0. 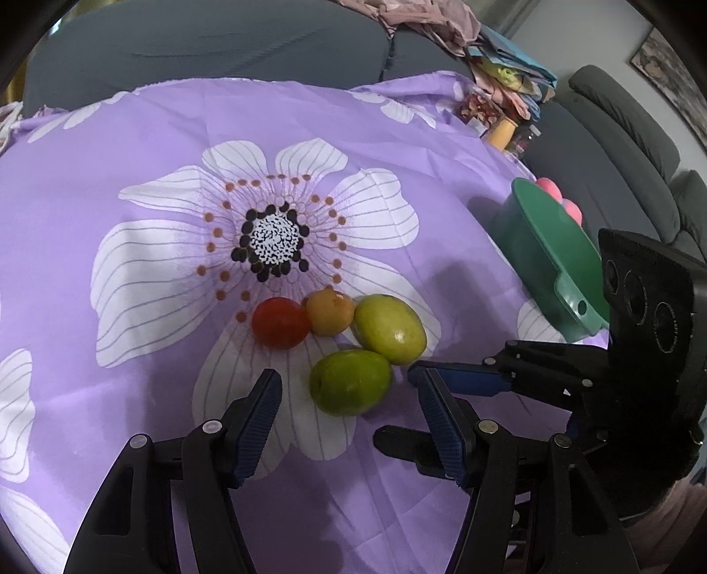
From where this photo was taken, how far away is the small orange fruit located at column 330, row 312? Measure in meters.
0.142
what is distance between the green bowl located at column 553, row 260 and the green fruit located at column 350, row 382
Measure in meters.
0.185
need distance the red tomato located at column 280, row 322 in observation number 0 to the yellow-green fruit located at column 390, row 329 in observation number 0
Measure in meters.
0.056
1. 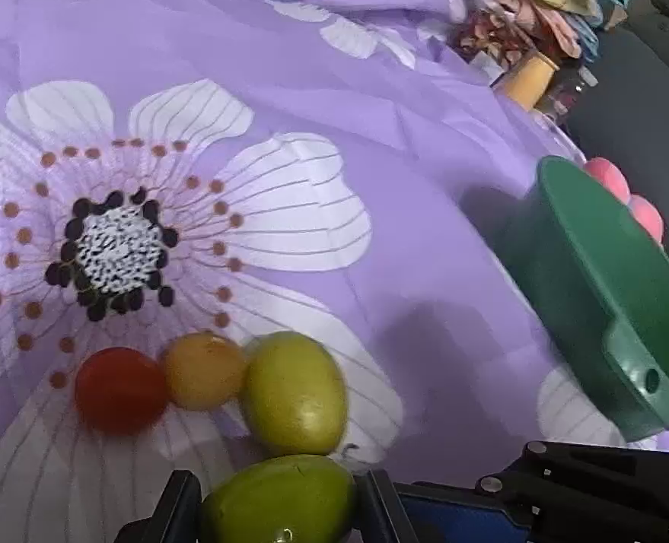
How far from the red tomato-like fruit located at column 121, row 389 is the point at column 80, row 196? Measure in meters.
0.075
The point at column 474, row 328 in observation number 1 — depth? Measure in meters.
0.219
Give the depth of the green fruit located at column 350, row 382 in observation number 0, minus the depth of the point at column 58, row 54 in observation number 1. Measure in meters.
-0.110
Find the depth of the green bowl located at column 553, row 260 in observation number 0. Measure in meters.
0.174
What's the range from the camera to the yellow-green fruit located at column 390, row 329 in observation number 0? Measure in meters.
0.140
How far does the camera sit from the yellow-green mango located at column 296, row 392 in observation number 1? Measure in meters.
0.138
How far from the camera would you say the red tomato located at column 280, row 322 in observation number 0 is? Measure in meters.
0.129
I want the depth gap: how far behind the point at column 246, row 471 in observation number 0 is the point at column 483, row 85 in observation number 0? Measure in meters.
0.432
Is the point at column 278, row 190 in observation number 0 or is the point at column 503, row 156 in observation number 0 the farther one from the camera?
point at column 503, row 156 in observation number 0
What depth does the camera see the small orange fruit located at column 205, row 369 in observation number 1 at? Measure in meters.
0.136
